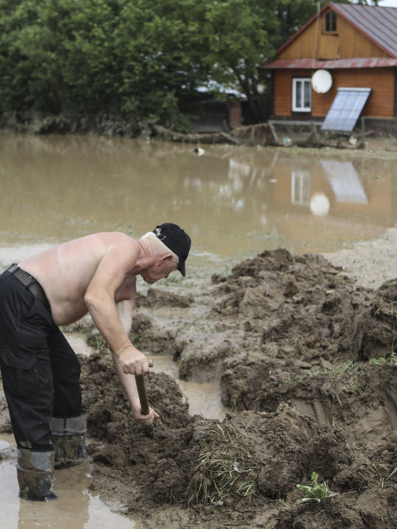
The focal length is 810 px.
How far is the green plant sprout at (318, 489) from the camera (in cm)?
404.3
